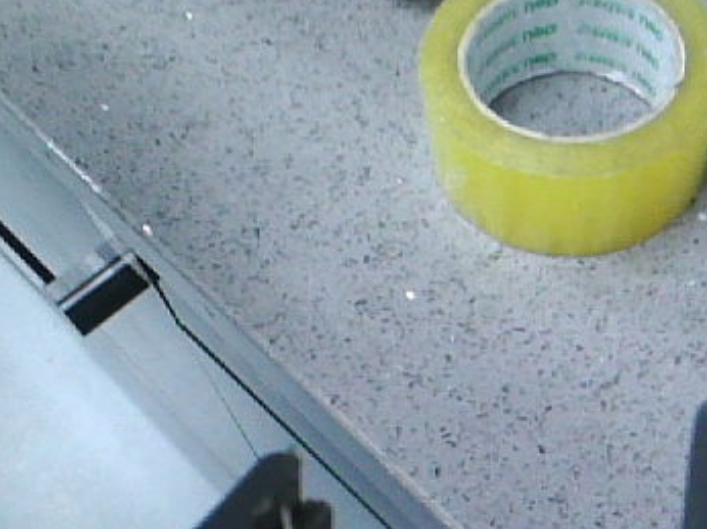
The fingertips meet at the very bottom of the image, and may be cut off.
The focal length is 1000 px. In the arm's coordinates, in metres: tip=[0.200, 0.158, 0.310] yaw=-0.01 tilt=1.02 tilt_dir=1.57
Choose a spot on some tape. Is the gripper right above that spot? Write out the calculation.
Tape: at (616, 21)
Spot straight below the gripper: below the image
Gap right in the image ~ 0.045 m
Gap up in the image ~ 0.263 m
Image right, in the arm's axes = (cos(yaw), sin(yaw)) = (cos(-0.01), sin(-0.01)) = (1.000, -0.010)
Image up, in the arm's axes = (-sin(yaw), cos(yaw)) = (0.010, 1.000)
Move = gap right * image right + gap up * image up = 0.045 * (1.000, -0.010) + 0.263 * (0.010, 1.000) = (0.048, 0.263) m
Target = tip + move = (0.200, 0.158) + (0.048, 0.263) = (0.248, 0.421) m
Distance to move = sqrt(0.048**2 + 0.263**2) = 0.267 m
Lined up (within 0.02 m)? 0.267 >= 0.02, so no
